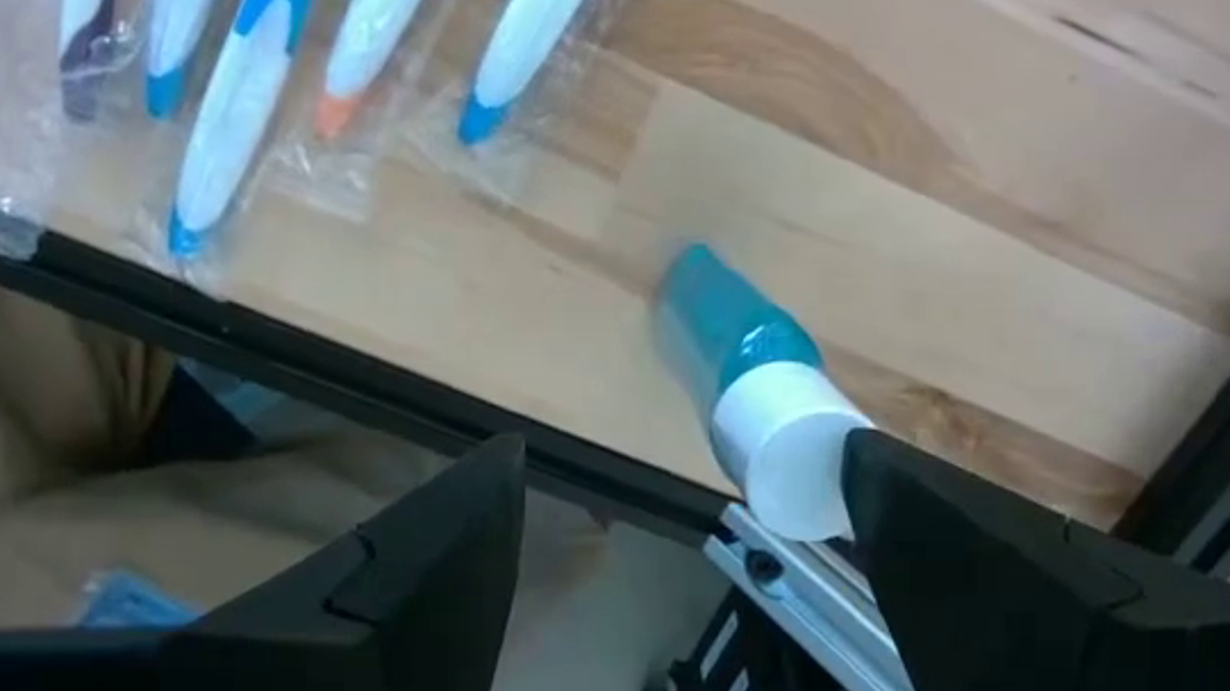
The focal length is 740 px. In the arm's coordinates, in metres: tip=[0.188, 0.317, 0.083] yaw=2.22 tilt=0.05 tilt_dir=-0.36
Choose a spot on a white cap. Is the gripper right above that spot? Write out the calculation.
White cap: at (760, 396)
Where the gripper would land: (693, 365)
Gap right in the image ≈ 0.010 m
Gap up in the image ≈ 0.004 m
Image right, in the arm's axes = (cos(yaw), sin(yaw)) = (cos(2.22), sin(2.22)) = (-0.605, 0.797)
Image up, in the arm's axes = (-sin(yaw), cos(yaw)) = (-0.797, -0.605)
Move = gap right · image right + gap up · image up = 0.010 · (-0.605, 0.797) + 0.004 · (-0.797, -0.605) = (-0.009, 0.006) m
New position = tip + move = (0.188, 0.317) + (-0.009, 0.006) = (0.179, 0.323) m
Length of the move = √((-0.009)² + 0.006²) = 0.011 m
Lined up (within 0.02 m)? 0.011 < 0.02, so yes
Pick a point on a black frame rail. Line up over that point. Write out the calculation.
Black frame rail: at (317, 373)
Where the gripper would land: (693, 365)
Gap right in the image ≈ -0.104 m
Gap up in the image ≈ -0.029 m
Image right, in the arm's axes = (cos(yaw), sin(yaw)) = (cos(2.22), sin(2.22)) = (-0.605, 0.797)
Image up, in the arm's axes = (-sin(yaw), cos(yaw)) = (-0.797, -0.605)
Move = gap right · image right + gap up · image up = -0.104 · (-0.605, 0.797) + (-0.029) · (-0.797, -0.605) = (0.086, -0.065) m
New position = tip + move = (0.188, 0.317) + (0.086, -0.065) = (0.274, 0.252) m
Length of the move = √(0.086² + (-0.065)²) = 0.108 m
Lined up already (within 0.02 m)? 0.108 ≥ 0.02, so no
